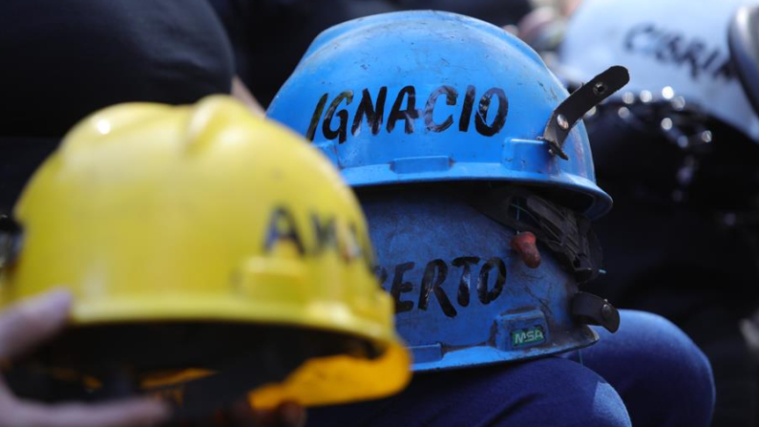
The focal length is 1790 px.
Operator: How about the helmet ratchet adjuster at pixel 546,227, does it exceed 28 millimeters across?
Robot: yes
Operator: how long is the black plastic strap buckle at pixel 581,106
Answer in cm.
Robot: I'd put the black plastic strap buckle at pixel 581,106 at 8.4 centimeters.
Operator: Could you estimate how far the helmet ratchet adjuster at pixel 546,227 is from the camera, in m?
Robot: Roughly 1.389 meters.
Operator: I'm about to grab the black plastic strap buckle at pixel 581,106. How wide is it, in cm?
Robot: Roughly 1.9 centimeters.
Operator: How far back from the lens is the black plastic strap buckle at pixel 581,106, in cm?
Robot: 141.3 centimeters or so.
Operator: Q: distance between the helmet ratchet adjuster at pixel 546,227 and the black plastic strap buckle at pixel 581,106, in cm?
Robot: Roughly 10.3 centimeters.
